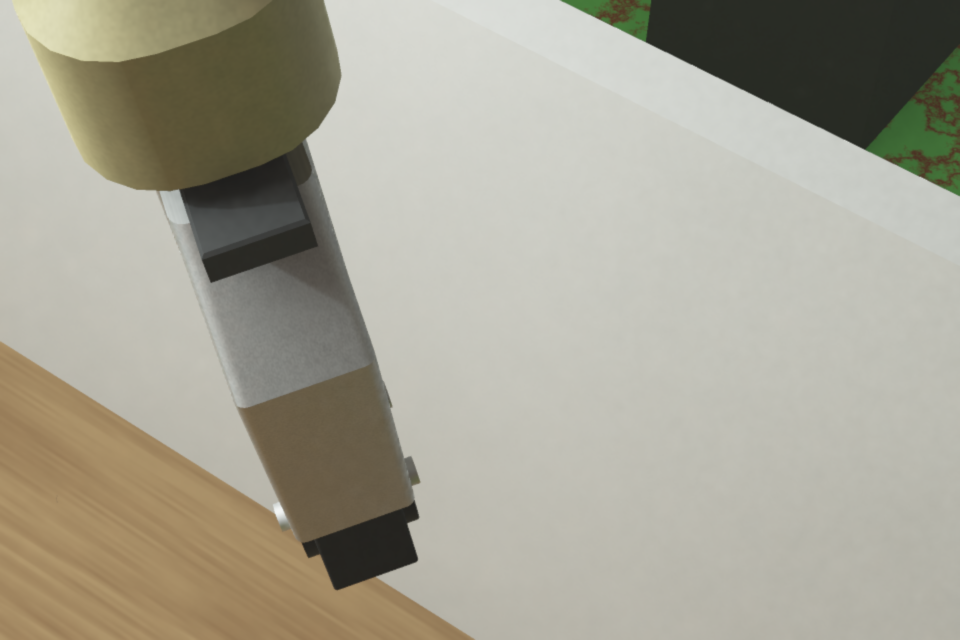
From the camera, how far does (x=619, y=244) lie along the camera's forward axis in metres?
0.561

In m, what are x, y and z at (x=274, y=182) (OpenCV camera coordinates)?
(-0.026, -0.017, 0.277)

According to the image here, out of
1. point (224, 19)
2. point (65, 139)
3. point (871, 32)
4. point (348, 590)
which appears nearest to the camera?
point (224, 19)

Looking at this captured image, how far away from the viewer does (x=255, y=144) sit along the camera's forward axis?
26.9 cm

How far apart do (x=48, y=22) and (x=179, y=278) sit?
45.0 cm

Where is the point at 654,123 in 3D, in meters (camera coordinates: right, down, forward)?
(0.042, -0.047, 0.526)

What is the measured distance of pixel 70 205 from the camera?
2.347 feet

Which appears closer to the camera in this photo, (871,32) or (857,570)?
(857,570)

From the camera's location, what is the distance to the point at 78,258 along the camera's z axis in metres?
0.733

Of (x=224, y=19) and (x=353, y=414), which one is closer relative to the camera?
(x=224, y=19)

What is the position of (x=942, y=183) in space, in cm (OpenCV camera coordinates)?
(39.4, -11.6, 187.7)

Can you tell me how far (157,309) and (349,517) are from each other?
0.395 metres

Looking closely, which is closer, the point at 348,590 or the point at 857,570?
the point at 857,570

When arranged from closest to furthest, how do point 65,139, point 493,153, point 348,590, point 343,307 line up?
point 343,307
point 493,153
point 65,139
point 348,590

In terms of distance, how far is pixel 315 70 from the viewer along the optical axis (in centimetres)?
26.9

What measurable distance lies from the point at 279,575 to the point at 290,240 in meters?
0.478

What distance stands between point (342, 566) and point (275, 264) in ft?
0.344

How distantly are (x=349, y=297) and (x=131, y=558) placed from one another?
1.556 feet

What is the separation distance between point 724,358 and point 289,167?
298 mm

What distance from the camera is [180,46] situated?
0.252 m

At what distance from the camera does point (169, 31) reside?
9.91 inches

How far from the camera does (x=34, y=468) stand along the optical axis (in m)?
0.767

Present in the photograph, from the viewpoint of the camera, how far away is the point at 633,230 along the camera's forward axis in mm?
554
